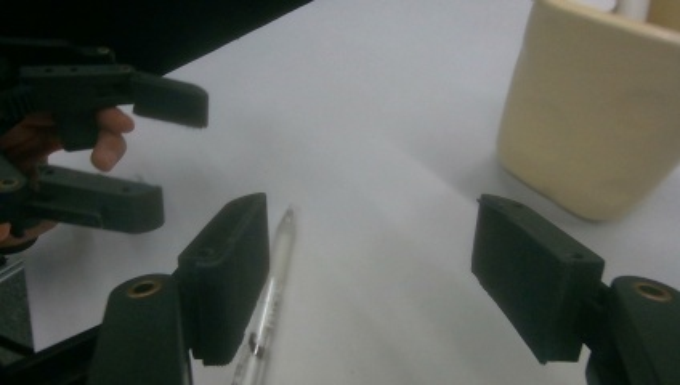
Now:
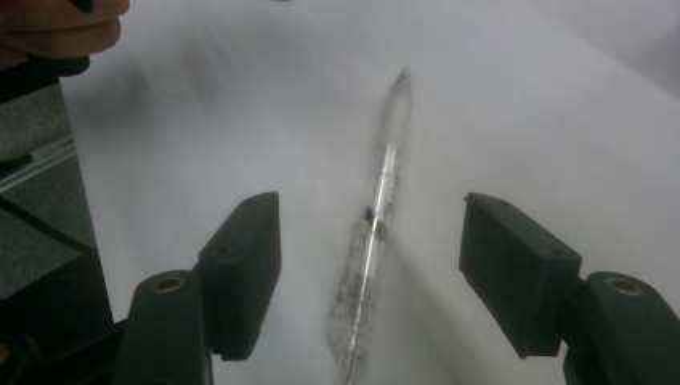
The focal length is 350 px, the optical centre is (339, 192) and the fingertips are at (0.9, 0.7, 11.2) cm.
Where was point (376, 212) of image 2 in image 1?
[257, 337]
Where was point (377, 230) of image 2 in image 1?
[258, 352]
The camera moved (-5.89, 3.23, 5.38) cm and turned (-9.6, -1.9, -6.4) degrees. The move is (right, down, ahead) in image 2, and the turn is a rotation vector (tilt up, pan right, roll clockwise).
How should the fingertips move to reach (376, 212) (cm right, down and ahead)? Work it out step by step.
Match in image 1: (257, 337)
Lens distortion: small
Corrected for the turn = (257, 337) rotated by (9.6, 1.9, 6.4) degrees = (261, 263)
Parallax in x = 261 − 376 = -115 px
Pixels from centre = 261 − 339 = -78 px
Depth = (focal length × move right − pixels from centre × move ahead) ÷ parallax = (350 × (-5.89) − (-78) × 5.38) ÷ (-115) = (-2061.5 − (-419.64)) ÷ (-115) = -1641.86 ÷ (-115) = 14.3 cm
Right of the camera = (x − centre x) × depth ÷ focal length = (376 − 339) × 14.3 ÷ 350 = 1.5 cm
Down from the camera = (y − centre y) × depth ÷ focal length = (212 − 192) × 14.3 ÷ 350 = 0.8 cm
From the fingertips = (right, down, depth) − fingertips = (1.5, 0.8, 14.3) − (0.9, 0.7, 11.2) = (0.6, 0.1, 3.1) cm
Between the fingers? no
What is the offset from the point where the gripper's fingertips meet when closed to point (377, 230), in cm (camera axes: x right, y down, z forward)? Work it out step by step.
Match in image 1: (258, 352)
Lens distortion: small
Corrected for the turn = (258, 352) rotated by (9.6, 1.9, 6.4) degrees = (261, 276)
Parallax in x = 261 − 377 = -116 px
Pixels from centre = 261 − 339 = -78 px
Depth = (focal length × move right − pixels from centre × move ahead) ÷ parallax = (350 × (-5.89) − (-78) × 5.38) ÷ (-116) = (-2061.5 − (-419.64)) ÷ (-116) = -1641.86 ÷ (-116) = 14.2 cm
Right of the camera = (x − centre x) × depth ÷ focal length = (377 − 339) × 14.2 ÷ 350 = 1.5 cm
Down from the camera = (y − centre y) × depth ÷ focal length = (230 − 192) × 14.2 ÷ 350 = 1.5 cm
From the fingertips = (right, down, depth) − fingertips = (1.5, 1.5, 14.2) − (0.9, 0.7, 11.2) = (0.6, 0.8, 3.0) cm
Between the fingers? no
